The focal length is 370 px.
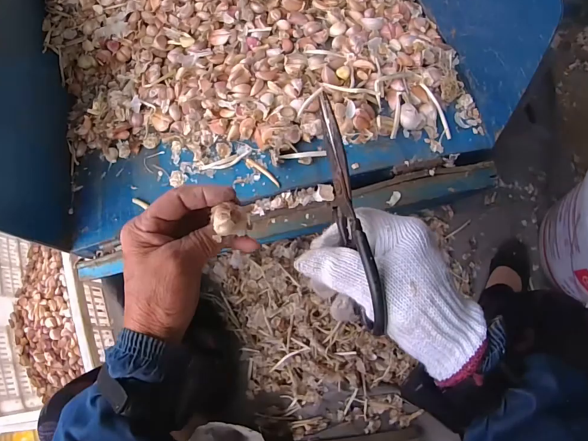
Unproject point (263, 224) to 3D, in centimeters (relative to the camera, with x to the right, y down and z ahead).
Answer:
(-3.7, 0.5, 44.7)

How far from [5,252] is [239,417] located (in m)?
0.758

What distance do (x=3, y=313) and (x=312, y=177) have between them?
81.7cm

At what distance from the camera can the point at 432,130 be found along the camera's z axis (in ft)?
1.405

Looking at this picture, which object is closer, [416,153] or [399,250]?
[399,250]

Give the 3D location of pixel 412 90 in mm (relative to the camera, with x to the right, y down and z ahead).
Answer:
(155, -168, 435)

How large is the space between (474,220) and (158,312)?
72.1 centimetres

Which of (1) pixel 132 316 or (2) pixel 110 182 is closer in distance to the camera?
(1) pixel 132 316

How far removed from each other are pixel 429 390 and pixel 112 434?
25.1cm

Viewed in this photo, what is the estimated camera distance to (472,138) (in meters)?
0.418

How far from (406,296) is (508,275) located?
1.892 ft

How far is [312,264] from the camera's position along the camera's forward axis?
0.827ft

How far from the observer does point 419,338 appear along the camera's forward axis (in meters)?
0.219

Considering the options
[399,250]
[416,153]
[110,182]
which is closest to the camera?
[399,250]

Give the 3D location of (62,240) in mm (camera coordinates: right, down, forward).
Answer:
(-348, 24, 477)

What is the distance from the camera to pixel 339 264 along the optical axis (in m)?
0.243

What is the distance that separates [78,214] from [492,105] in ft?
1.965

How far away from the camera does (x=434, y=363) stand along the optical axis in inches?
8.69

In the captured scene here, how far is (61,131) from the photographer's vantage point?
1.720ft

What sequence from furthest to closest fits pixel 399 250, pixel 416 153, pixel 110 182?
1. pixel 110 182
2. pixel 416 153
3. pixel 399 250

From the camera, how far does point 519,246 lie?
0.711m

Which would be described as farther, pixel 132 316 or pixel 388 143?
pixel 388 143

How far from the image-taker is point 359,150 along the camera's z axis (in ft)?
1.432
